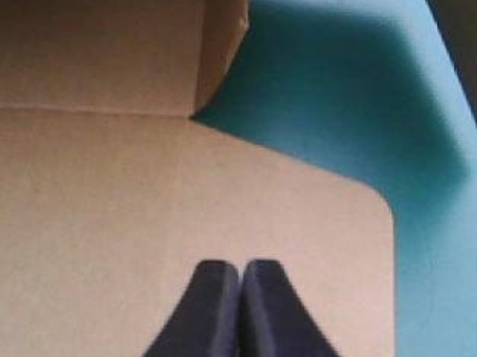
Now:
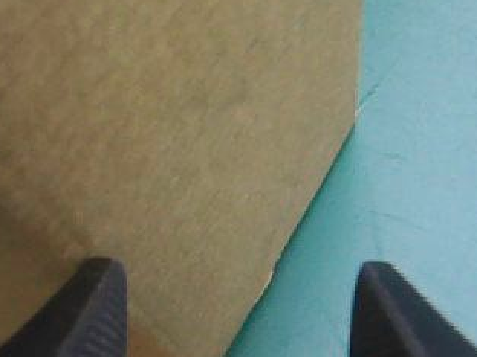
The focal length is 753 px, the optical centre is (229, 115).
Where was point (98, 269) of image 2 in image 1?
on the gripper
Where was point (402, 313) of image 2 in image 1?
on the gripper
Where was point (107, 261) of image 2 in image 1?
on the gripper
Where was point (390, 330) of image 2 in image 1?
on the gripper
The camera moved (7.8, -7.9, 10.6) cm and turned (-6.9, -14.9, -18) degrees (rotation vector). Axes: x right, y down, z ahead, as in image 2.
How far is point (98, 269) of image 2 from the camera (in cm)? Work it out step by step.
Match in image 1: it moves with the camera, so can't triangulate
Depth ≈ 11.1 cm
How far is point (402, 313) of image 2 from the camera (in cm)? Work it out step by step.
Match in image 1: it moves with the camera, so can't triangulate
Depth ≈ 9.9 cm
